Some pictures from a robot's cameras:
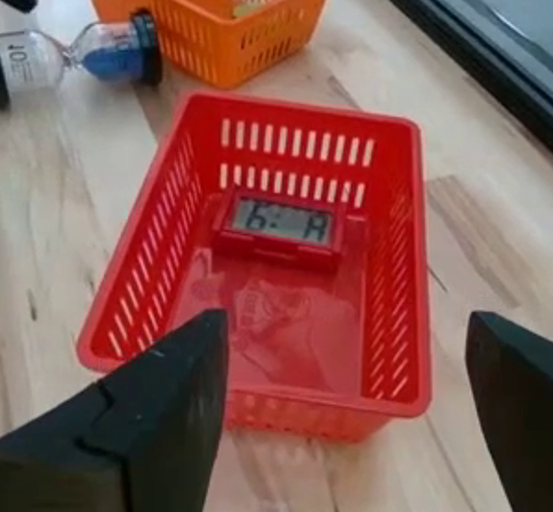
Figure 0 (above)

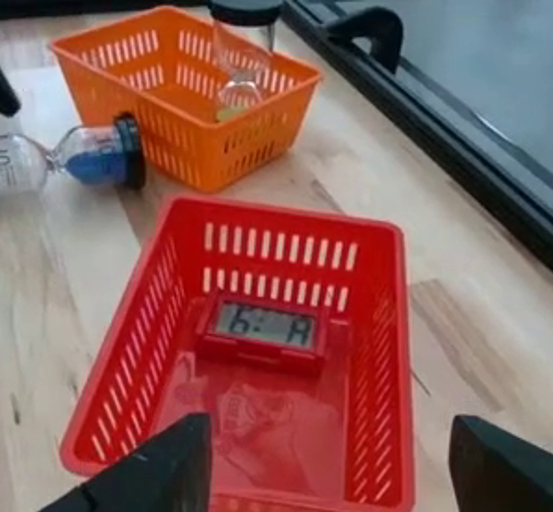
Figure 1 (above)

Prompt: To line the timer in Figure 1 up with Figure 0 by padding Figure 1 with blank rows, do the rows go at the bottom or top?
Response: bottom

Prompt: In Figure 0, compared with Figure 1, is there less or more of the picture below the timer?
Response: more

